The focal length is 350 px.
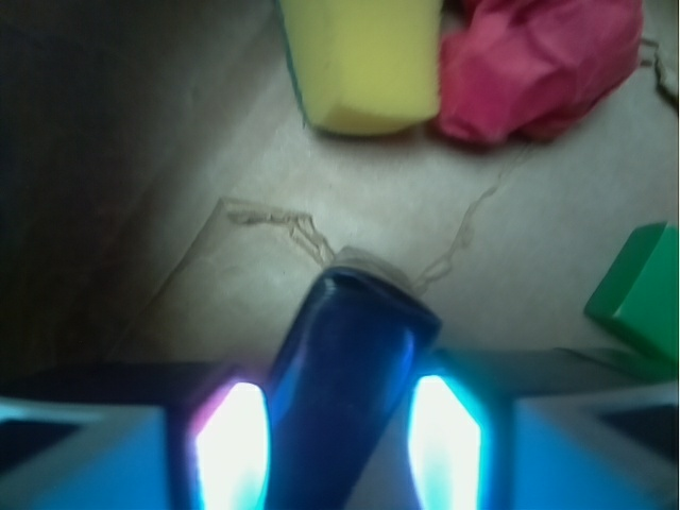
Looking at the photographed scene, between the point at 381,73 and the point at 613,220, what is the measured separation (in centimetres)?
8.2

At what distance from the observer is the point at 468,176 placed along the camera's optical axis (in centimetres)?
10.7

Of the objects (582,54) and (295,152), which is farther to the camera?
(295,152)

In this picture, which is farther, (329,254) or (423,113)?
(329,254)

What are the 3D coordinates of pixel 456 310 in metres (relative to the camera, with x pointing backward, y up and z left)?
(-0.108, -0.016, -0.041)

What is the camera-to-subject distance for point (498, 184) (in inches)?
4.15

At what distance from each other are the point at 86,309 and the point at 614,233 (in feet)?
0.576

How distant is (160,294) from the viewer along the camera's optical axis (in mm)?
122

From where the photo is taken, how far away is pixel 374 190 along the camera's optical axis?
11.2 cm

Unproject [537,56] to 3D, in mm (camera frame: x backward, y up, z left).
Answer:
(-75, 47, -49)

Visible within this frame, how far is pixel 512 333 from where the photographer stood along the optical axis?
105mm

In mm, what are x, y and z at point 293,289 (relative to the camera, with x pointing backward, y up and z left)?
(-113, -9, 9)

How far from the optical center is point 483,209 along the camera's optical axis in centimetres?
10.6

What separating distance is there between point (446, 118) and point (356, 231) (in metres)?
0.042

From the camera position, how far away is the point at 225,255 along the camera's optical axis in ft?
0.384

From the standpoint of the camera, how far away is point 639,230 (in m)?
0.099

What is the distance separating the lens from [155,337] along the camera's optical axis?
0.123 meters

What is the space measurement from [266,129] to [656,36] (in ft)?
0.433

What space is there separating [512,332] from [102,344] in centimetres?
14.0

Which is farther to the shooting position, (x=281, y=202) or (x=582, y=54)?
(x=281, y=202)

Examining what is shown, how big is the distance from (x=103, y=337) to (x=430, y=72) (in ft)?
0.446
